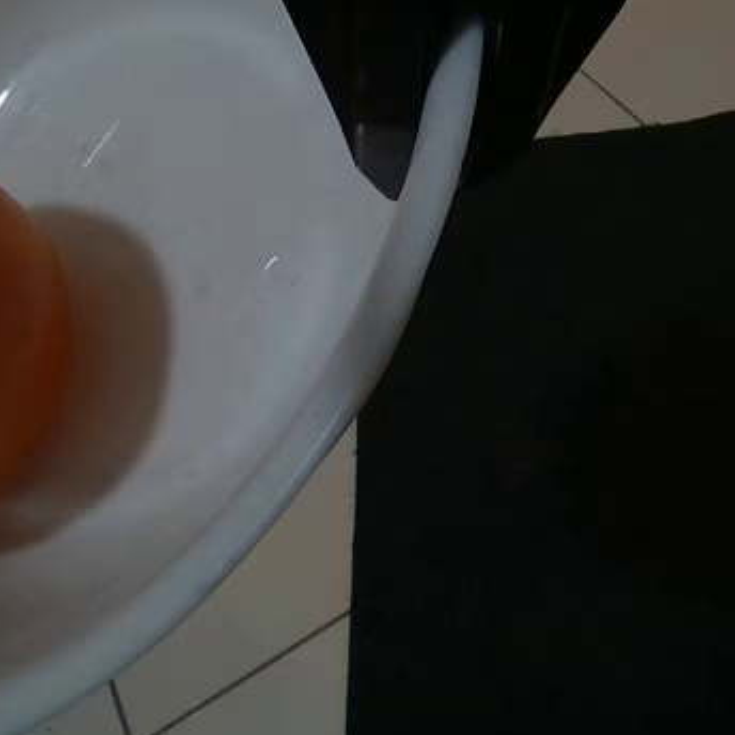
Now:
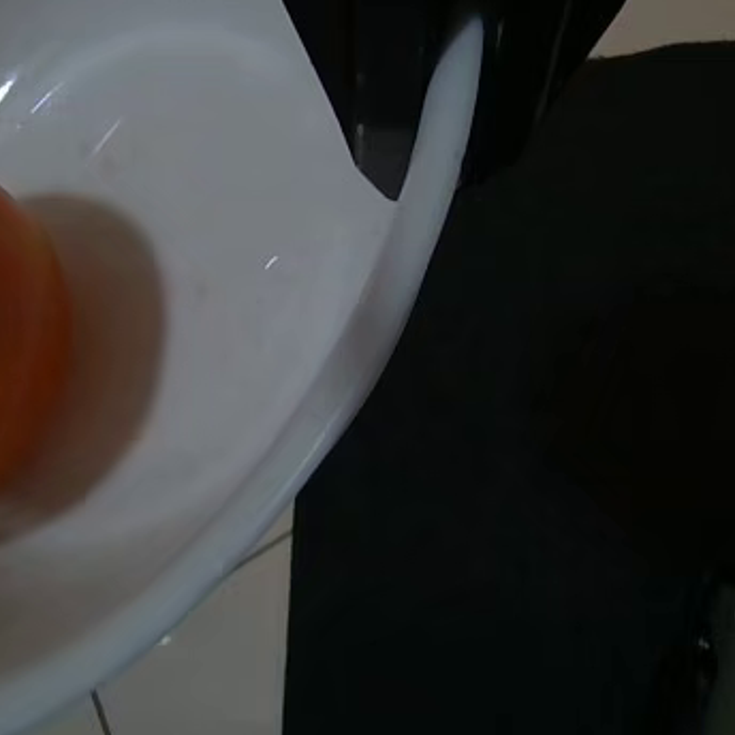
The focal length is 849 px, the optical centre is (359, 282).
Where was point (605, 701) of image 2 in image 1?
out of view
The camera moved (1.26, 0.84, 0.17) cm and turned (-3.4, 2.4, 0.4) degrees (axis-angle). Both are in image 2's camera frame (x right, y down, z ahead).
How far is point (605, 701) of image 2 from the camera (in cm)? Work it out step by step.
Same point in image 1: out of view, so can't triangulate
Estimated depth ≈ 43.4 cm
